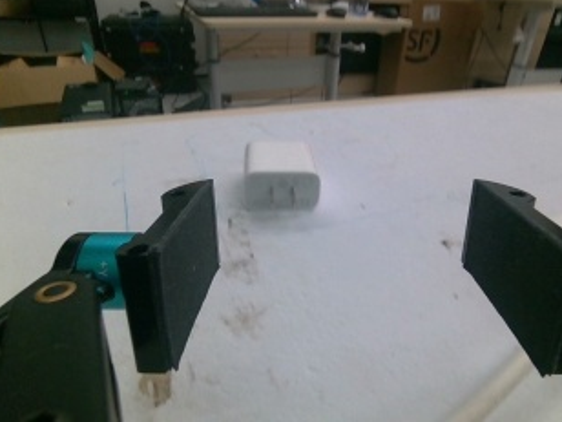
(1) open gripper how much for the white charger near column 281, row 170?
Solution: Approx. 4.3 cm
